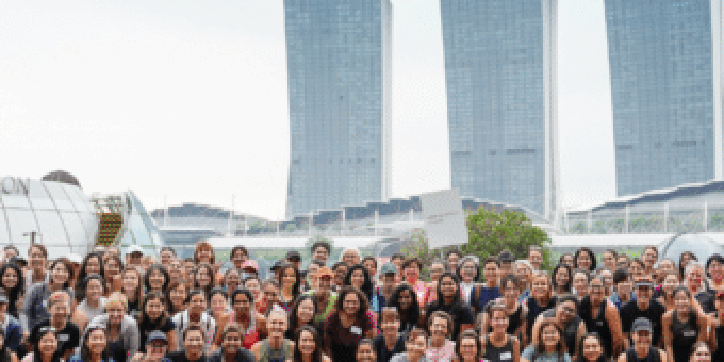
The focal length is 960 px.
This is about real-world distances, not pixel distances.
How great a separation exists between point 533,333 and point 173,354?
3.26 metres

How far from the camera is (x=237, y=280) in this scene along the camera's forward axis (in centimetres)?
1051

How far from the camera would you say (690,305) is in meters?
8.71

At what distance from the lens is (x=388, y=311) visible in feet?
29.0

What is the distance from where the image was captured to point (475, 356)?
8.63 metres

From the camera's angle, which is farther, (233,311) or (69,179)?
(69,179)

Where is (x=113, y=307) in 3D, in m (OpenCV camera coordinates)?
(-2.20, 1.13, 8.72)

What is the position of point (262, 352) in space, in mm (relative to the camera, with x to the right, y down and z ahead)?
(-896, 1569, 8835)

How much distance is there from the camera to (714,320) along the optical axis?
8673 mm

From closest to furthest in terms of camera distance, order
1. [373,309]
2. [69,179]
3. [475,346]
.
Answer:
[475,346]
[373,309]
[69,179]

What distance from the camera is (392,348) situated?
8.99 m

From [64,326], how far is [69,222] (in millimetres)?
30619

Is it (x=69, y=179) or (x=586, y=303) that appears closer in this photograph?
(x=586, y=303)

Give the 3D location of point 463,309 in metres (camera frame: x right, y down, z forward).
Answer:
(0.99, 1.26, 9.33)

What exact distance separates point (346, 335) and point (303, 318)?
1.47 ft

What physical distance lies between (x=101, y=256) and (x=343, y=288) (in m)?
2.68

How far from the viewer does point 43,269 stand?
1036 centimetres

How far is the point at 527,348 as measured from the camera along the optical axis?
28.5ft

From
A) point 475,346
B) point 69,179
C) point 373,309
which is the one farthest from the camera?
point 69,179

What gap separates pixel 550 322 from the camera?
28.0 ft

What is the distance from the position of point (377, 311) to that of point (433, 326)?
1.39 meters

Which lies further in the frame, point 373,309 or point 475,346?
point 373,309

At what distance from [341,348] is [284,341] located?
22.9 inches
